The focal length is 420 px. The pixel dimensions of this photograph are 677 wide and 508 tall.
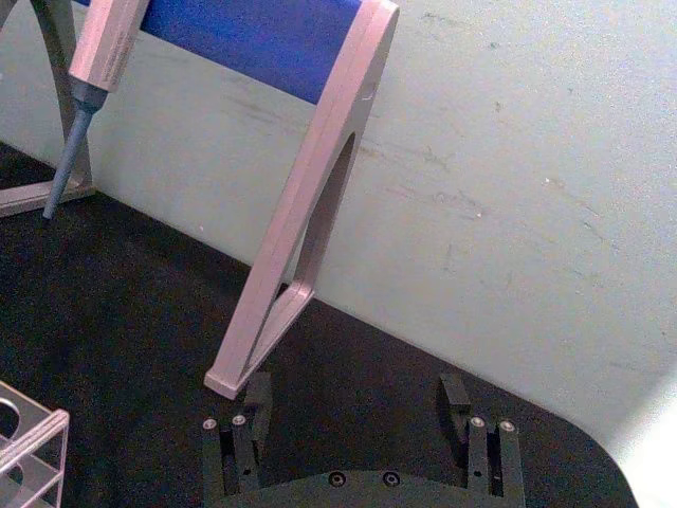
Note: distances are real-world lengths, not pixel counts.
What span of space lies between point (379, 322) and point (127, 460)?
0.268 m

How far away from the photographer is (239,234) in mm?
463

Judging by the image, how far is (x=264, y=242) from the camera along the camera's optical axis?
277 mm

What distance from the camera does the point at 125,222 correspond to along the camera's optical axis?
1.471 feet

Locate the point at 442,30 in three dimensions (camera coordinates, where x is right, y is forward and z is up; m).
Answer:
(0.088, 0.340, 0.185)

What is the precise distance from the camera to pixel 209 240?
476mm

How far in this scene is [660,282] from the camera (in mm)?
361

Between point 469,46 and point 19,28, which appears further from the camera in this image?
point 19,28

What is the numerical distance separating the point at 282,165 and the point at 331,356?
19.4 cm

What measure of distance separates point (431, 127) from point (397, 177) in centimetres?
5.3

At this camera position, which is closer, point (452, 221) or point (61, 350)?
point (61, 350)

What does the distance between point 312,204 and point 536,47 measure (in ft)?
0.745

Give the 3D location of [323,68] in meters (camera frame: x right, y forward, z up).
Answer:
(-0.008, 0.258, 0.116)

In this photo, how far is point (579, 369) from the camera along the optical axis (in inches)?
15.90

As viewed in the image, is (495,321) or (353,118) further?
(495,321)

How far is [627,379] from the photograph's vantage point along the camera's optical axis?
1.296 ft

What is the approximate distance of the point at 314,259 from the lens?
15.71 inches

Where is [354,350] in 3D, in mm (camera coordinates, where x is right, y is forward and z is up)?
(18, 393, -91)

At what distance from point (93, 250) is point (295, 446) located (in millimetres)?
264

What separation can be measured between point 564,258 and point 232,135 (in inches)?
13.43

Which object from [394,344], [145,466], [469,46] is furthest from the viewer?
[394,344]

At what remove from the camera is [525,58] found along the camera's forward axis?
333 millimetres

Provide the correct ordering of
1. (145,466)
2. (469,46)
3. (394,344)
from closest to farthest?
(145,466) < (469,46) < (394,344)
